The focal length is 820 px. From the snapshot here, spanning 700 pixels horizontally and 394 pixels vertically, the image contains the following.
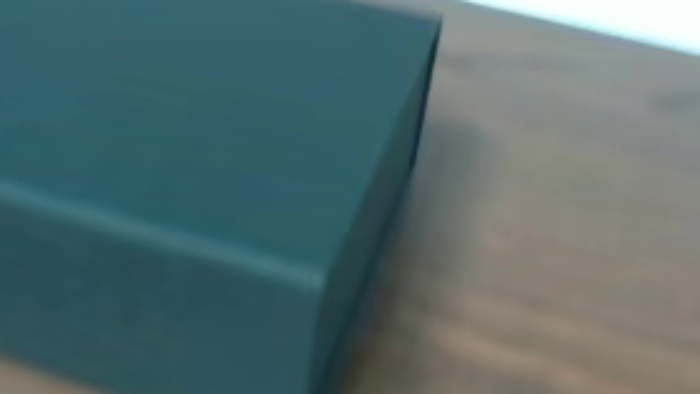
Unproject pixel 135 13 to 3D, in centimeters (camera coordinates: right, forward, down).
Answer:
(-8.5, 32.5, -7.3)

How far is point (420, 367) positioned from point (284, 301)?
0.10 metres

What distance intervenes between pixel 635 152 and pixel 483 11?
18.0 centimetres

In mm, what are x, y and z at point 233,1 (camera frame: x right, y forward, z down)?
(-49, 345, -82)

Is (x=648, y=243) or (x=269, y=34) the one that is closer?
(x=269, y=34)

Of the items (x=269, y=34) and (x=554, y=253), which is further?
(x=554, y=253)

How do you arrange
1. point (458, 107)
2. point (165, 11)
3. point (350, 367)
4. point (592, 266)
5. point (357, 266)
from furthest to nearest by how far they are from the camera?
point (458, 107) > point (592, 266) > point (165, 11) > point (350, 367) > point (357, 266)

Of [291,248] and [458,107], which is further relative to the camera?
[458,107]

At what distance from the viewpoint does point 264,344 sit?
23.8cm

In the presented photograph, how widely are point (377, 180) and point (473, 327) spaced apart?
90mm

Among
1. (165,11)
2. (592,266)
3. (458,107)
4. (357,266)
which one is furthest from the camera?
(458,107)

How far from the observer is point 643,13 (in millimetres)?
581

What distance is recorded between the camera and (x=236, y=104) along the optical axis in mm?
281

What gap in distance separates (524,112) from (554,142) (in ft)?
0.11

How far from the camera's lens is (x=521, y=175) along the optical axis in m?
0.42

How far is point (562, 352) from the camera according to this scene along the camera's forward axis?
323 mm

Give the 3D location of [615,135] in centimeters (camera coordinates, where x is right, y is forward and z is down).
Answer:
(14.9, 46.3, -3.5)

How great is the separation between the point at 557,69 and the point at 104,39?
30.8cm

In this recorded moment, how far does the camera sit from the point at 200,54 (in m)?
0.31

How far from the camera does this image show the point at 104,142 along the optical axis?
0.841ft

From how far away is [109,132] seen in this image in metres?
0.26

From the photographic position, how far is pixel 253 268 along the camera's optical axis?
0.22 metres

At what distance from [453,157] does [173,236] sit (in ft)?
0.73
